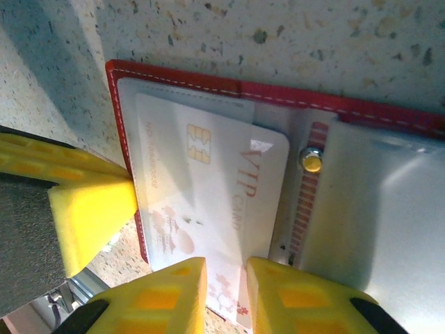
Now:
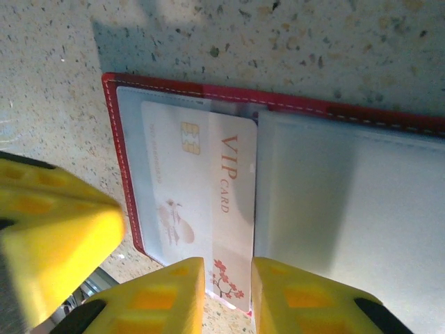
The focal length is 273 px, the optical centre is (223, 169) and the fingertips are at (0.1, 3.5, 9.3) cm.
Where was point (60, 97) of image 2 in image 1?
[47, 85]
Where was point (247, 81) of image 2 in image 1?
[305, 79]
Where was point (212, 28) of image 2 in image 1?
[260, 4]
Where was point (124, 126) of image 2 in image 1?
[127, 124]
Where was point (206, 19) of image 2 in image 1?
out of view
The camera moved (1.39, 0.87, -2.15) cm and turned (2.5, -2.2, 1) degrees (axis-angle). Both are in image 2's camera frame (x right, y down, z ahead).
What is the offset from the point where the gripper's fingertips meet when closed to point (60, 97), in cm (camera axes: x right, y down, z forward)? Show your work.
Match in image 1: (47, 85)
Lens distortion: small
With the camera's turn undone = (47, 85) rotated by (-2.5, 2.2, -1) degrees = (62, 103)
Shift in y = 103 − 97 = 6 px, too small to triangulate
Depth ≈ 16.9 cm
Right of the camera ≈ -10.2 cm
Down from the camera ≈ -4.6 cm
Offset = (right, down, depth) − fingertips = (-10.2, -4.6, 16.9) − (0.1, 3.5, 9.3) = (-10.3, -8.1, 7.6) cm
Would closing now pinch that exact spot? no
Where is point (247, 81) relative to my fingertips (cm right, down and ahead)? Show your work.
Match in image 1: (305, 79)
Lens distortion: small
With the camera's turn undone = (305, 79) rotated by (-2.5, 2.2, -1) degrees = (314, 90)
Shift in x = 314 − 247 = 67 px
Pixels from centre = 314 − 223 = 91 px
Depth = (focal length × move right − pixels from centre × move ahead) / shift = (273 × 1.39 − 91 × (-2.15)) / 67 = (379.47 − (-195.65)) / 67 = 575.12 / 67 = 8.6 cm
Right of the camera = (x − centre x) × depth / focal length = (247 − 223) × 8.6 / 273 = 0.8 cm
Down from the camera = (y − centre y) × depth / focal length = (81 − 169) × 8.6 / 273 = -2.8 cm
Offset = (right, down, depth) − fingertips = (0.8, -2.8, 8.6) − (0.1, 3.5, 9.3) = (0.7, -6.3, -0.7) cm
Would closing now pinch that exact spot? no
